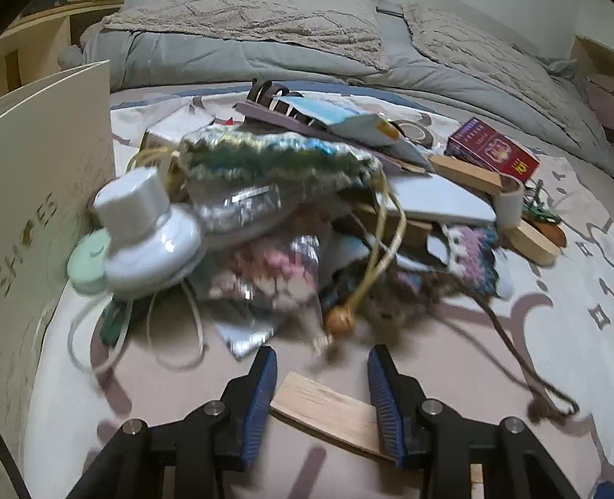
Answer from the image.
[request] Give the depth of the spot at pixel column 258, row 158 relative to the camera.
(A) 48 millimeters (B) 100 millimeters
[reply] B
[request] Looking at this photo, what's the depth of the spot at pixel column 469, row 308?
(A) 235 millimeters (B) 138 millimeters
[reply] B
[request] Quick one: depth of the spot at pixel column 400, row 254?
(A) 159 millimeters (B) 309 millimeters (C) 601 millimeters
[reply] A
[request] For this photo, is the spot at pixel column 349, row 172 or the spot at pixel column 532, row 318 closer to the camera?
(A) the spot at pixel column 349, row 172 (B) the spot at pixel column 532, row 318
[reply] A
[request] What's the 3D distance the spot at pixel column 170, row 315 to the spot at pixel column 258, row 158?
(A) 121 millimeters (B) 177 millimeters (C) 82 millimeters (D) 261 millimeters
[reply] C
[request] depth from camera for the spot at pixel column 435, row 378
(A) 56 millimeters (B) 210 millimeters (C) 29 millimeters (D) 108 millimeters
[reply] D
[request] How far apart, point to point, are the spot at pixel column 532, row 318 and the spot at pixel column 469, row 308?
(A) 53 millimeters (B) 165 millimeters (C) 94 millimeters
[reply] A
